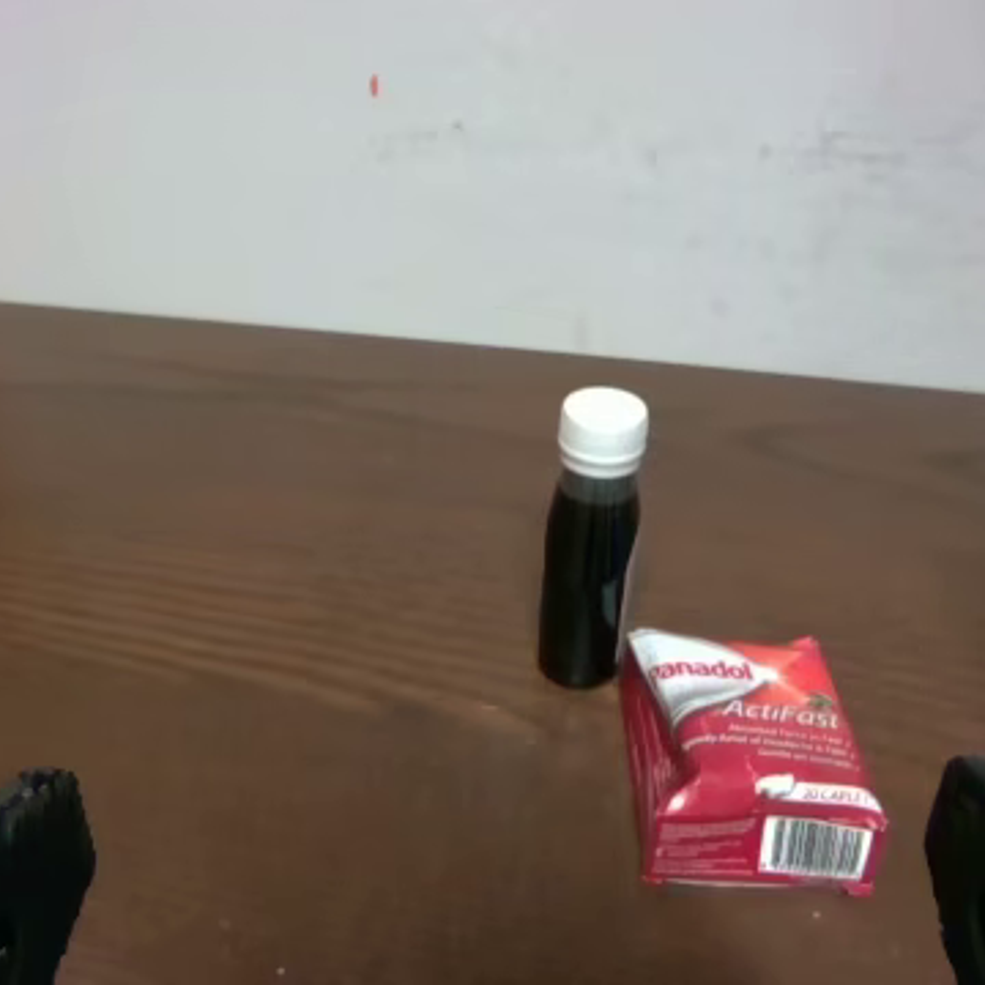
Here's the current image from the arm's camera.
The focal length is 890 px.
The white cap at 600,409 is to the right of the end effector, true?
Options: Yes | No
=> Yes
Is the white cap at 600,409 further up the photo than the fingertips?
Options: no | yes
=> yes
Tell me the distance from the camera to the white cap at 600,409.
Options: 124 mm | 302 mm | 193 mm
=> 302 mm
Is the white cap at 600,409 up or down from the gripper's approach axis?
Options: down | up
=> down
